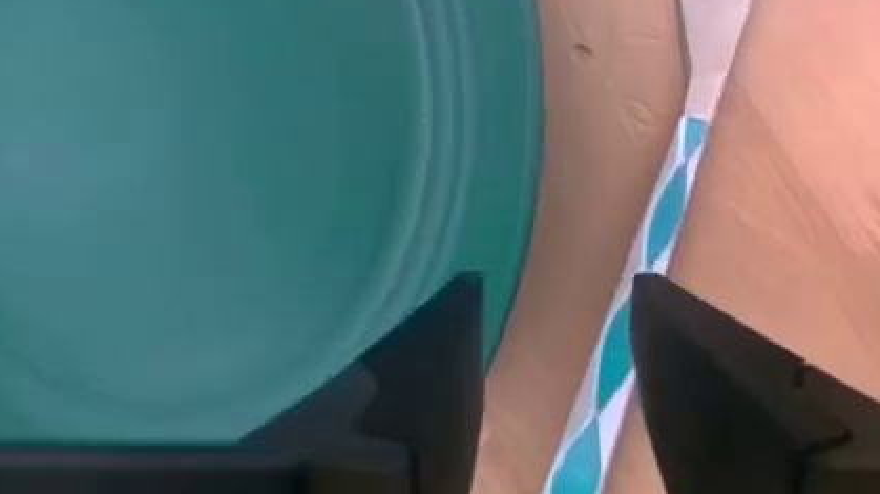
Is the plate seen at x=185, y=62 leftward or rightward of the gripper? left
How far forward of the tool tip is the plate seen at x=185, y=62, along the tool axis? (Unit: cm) 8.1 cm
